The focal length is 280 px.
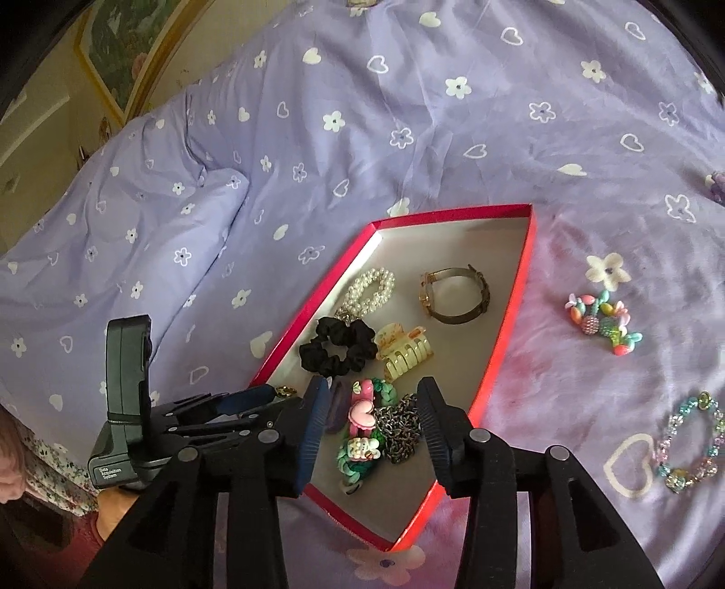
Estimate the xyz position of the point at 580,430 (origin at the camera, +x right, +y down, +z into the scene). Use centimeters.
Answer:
(12.1, 6.8, 11.4)

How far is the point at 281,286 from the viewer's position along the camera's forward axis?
15.12 inches

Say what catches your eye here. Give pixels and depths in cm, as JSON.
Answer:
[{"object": "bed", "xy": [362, 113], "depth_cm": 41.1}]

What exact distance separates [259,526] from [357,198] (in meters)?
0.449

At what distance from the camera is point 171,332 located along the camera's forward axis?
0.499 meters

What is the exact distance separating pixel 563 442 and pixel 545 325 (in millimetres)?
84

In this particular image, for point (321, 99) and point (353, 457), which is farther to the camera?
point (321, 99)

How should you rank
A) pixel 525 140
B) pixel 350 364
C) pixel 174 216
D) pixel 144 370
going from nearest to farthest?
pixel 144 370 < pixel 350 364 < pixel 525 140 < pixel 174 216

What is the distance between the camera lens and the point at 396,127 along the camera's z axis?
0.406m

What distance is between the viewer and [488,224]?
25.3 centimetres

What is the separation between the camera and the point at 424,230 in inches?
12.17

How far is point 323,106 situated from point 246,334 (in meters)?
0.433

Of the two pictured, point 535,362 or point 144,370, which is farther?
point 535,362

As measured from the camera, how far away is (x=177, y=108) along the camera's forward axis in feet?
1.832

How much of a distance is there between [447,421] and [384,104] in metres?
0.493

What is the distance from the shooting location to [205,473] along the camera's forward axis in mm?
63

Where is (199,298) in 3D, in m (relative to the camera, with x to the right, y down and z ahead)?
(-0.370, -0.027, 0.530)

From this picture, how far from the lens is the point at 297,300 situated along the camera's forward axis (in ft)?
1.123
